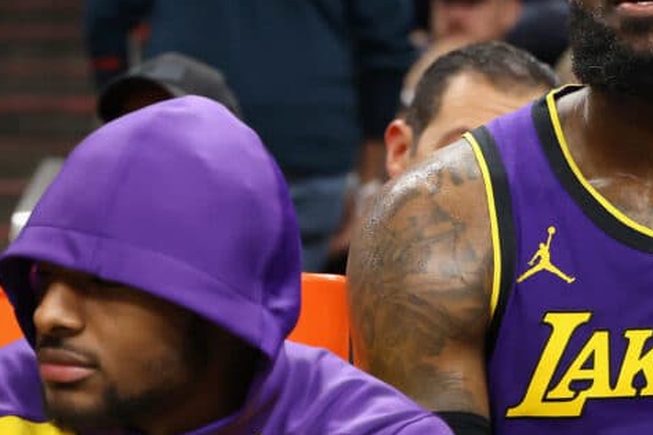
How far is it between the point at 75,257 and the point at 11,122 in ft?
40.5

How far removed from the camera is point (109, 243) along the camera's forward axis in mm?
4672

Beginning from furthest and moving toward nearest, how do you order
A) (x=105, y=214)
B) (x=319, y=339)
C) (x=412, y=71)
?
(x=412, y=71)
(x=319, y=339)
(x=105, y=214)

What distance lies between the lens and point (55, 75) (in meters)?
17.7

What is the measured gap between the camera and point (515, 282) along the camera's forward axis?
5736mm

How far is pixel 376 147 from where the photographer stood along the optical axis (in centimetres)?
1158

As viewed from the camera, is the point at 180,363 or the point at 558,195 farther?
the point at 558,195

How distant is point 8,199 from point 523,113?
31.5 feet

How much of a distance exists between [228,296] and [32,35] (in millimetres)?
13601

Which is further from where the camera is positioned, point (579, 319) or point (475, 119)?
point (475, 119)

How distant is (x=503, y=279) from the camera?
5737 mm

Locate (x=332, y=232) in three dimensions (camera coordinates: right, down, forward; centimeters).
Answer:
(2, 4, 1125)

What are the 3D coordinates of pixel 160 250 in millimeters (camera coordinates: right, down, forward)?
(-196, 39, 4674)

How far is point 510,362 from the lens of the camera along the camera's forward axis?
5724 millimetres

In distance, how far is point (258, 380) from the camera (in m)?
4.91

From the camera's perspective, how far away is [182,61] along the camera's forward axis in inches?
339

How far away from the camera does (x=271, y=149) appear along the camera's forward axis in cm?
1085

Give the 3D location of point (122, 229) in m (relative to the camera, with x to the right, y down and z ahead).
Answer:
(-0.24, 0.01, 4.69)

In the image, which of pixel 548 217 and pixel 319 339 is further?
pixel 319 339

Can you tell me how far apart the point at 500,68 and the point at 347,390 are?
2.86 m

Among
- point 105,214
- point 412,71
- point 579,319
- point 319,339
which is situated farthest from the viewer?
point 412,71

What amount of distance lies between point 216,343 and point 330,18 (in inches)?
250

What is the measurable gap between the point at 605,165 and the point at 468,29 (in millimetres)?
6635
